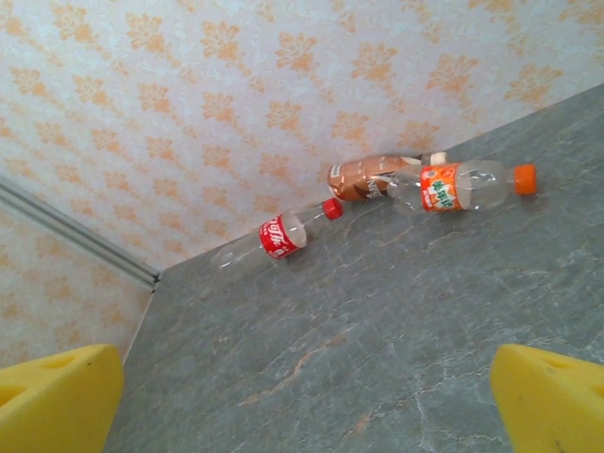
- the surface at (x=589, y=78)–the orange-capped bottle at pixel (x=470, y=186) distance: 198 mm
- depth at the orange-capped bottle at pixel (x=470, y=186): 391 mm
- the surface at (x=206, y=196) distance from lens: 672 mm
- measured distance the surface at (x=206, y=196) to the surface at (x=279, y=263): 195 mm
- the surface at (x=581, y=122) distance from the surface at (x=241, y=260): 485 mm
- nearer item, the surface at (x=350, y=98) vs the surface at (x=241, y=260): the surface at (x=350, y=98)
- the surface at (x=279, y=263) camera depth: 596 mm
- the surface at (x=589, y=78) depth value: 419 mm
